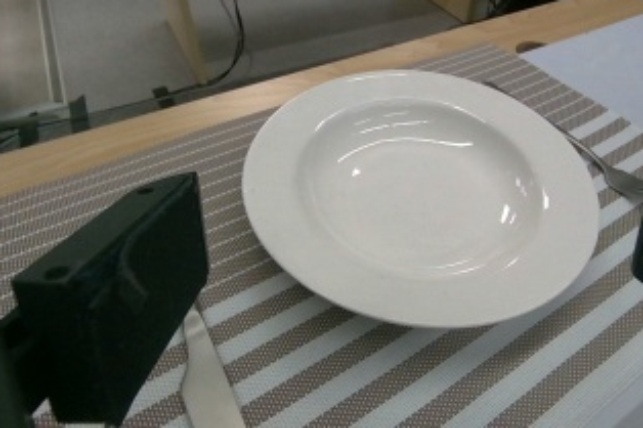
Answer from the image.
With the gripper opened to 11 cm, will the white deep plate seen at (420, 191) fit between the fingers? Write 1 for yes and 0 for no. 0
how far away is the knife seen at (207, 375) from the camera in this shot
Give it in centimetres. 21.4
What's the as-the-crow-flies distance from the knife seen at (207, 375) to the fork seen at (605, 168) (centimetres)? 29.9
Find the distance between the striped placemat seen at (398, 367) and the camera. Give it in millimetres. 222
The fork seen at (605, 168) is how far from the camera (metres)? 0.332
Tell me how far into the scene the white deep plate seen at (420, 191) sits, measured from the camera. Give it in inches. 11.8
